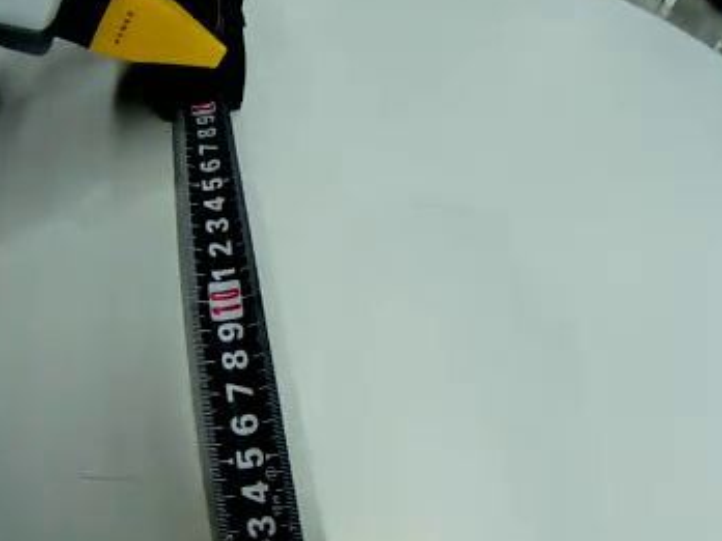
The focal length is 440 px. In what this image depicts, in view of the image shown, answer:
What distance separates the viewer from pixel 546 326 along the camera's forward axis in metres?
0.165

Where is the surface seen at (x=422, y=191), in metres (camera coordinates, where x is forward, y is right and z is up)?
(0.185, 0.026, 0.034)

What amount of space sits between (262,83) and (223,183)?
8.5 cm

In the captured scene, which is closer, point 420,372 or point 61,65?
point 420,372

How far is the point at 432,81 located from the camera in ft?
0.741

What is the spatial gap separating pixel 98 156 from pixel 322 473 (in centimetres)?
16.7

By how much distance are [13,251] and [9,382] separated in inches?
2.33

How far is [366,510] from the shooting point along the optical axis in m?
0.122

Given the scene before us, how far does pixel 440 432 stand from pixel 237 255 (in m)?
0.089

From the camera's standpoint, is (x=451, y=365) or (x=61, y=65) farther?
(x=61, y=65)

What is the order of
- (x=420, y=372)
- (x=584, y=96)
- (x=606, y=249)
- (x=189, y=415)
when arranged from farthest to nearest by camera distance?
(x=584, y=96) > (x=606, y=249) > (x=420, y=372) > (x=189, y=415)

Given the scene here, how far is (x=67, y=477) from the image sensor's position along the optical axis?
10.8cm

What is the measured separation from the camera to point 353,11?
0.256m

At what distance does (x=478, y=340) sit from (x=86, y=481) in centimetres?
14.6

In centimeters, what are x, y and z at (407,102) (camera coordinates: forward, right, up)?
(21.3, 2.6, 8.6)

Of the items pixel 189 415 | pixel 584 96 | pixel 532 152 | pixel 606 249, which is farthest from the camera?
pixel 584 96

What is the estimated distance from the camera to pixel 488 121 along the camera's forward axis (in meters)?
0.218

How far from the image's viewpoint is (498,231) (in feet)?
0.598

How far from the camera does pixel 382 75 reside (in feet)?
0.726

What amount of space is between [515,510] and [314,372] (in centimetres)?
8.7

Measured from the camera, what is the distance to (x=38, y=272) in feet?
0.462

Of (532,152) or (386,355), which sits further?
(532,152)

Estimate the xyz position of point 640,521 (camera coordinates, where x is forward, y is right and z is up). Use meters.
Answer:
(0.135, 0.124, -0.093)
